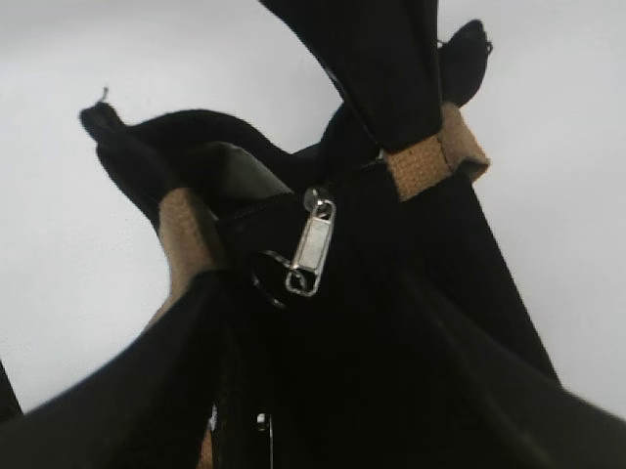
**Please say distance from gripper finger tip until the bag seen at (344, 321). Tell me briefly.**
Around 1.0 centimetres to the bag.

